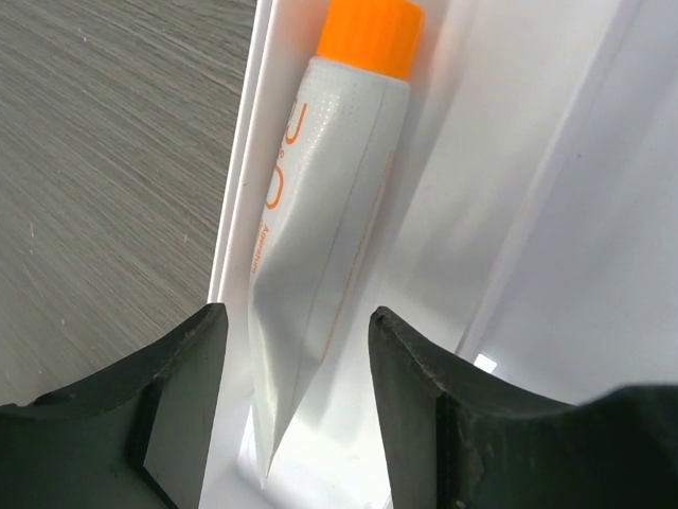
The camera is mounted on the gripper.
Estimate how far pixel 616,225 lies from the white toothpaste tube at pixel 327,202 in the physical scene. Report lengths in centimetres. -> 7.8
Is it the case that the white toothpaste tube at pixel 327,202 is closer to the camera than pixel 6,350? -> yep
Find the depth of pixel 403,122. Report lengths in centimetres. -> 13.7
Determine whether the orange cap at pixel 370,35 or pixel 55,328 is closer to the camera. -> orange cap at pixel 370,35
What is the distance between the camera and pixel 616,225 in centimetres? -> 12.7
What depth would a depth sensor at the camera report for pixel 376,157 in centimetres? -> 13.5
